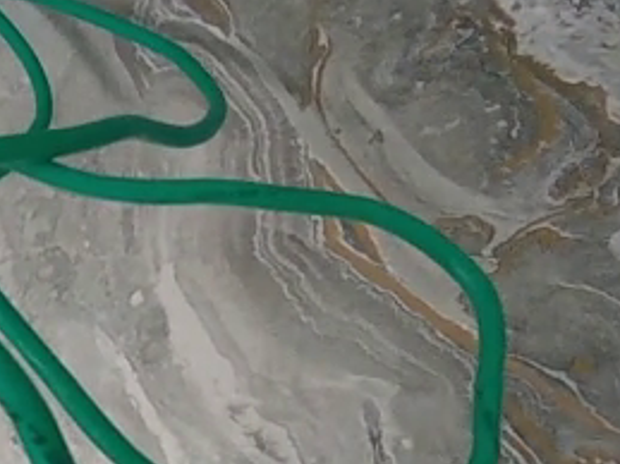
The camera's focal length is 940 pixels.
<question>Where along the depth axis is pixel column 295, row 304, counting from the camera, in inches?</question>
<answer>~6.3 in.</answer>
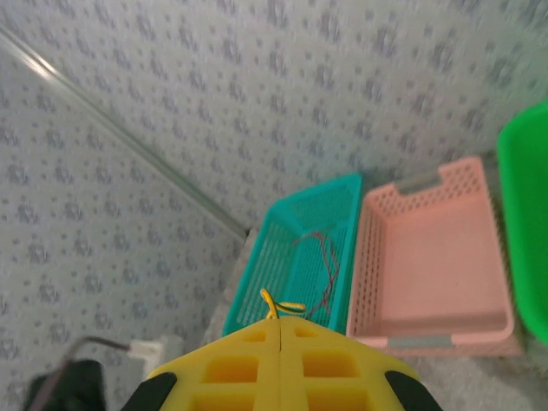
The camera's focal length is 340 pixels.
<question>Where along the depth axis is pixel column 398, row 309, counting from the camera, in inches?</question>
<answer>~21.4 in.</answer>
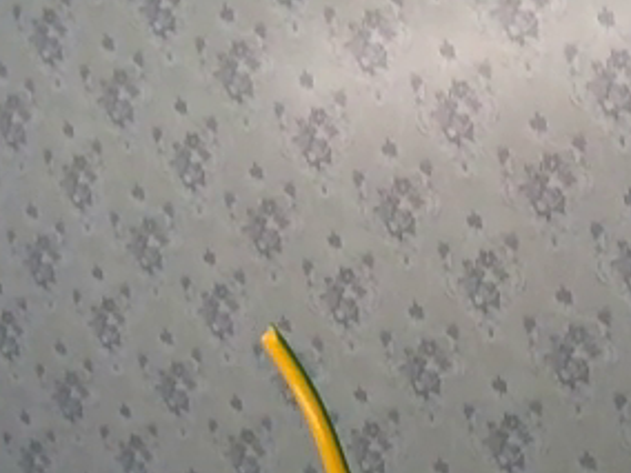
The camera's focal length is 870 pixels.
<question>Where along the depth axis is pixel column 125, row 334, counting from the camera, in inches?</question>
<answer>~31.2 in.</answer>
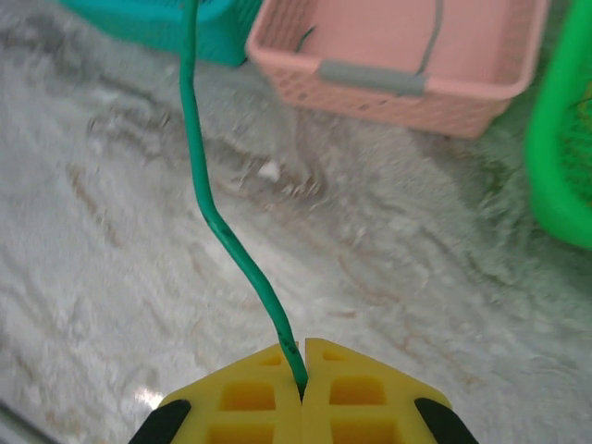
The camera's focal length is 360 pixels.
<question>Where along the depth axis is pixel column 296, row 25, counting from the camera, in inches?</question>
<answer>~14.1 in.</answer>
